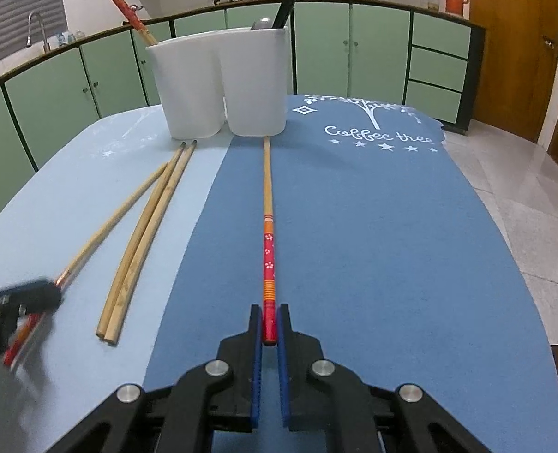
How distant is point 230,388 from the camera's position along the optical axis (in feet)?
0.232

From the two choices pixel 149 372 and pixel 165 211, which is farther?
pixel 165 211

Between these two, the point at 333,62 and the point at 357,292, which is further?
the point at 333,62

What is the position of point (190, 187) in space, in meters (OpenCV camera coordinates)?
(-0.077, -0.035, 0.238)

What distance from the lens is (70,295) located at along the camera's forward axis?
154mm

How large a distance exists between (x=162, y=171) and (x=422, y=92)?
1776 mm

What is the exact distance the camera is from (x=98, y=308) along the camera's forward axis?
0.484 feet

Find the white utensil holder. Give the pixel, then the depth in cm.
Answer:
[228,81], 26.4 cm

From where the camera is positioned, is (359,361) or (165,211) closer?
(359,361)

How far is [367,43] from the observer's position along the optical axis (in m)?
1.401

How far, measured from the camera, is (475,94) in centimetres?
131.1

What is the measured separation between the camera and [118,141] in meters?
0.339

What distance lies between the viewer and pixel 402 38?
1290mm

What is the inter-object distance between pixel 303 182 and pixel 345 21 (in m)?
1.687

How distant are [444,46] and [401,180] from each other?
5.492 feet

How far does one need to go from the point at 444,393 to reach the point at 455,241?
114mm

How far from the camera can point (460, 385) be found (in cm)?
10.6

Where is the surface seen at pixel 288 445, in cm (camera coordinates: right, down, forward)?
(0.5, 9.4, 9.5)
